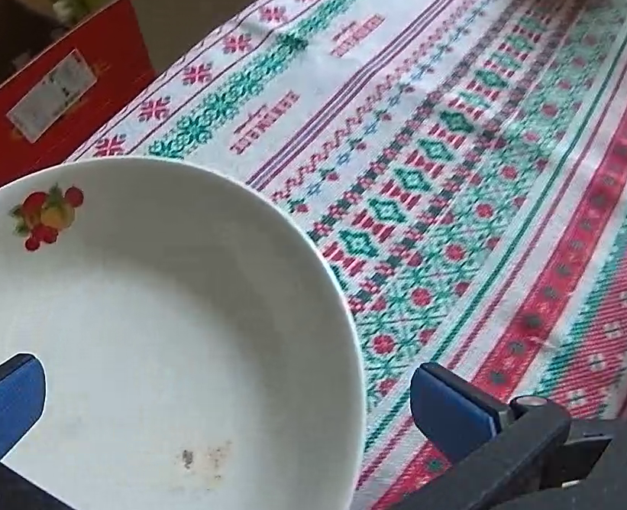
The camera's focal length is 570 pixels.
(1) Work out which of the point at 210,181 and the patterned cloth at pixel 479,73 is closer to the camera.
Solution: The point at 210,181 is closest.
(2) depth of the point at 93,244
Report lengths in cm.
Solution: Around 20.6 cm.
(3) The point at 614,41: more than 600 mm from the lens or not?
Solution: nope
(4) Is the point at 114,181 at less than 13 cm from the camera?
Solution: nope
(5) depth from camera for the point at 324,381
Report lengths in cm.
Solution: 15.5 cm.
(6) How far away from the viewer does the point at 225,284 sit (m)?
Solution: Estimated at 0.188 m.
